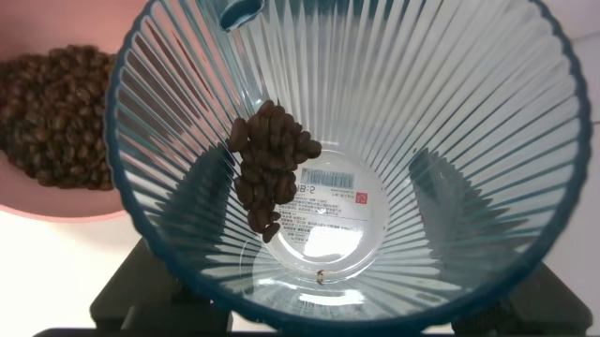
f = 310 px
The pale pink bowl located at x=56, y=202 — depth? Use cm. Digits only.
18.1
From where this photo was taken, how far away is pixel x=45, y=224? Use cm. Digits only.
22.3
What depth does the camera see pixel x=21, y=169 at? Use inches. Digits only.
7.5
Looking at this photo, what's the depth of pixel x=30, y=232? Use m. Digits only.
0.219
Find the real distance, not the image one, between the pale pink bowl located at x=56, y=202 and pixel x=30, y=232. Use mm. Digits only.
68
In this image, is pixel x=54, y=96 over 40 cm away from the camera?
No.
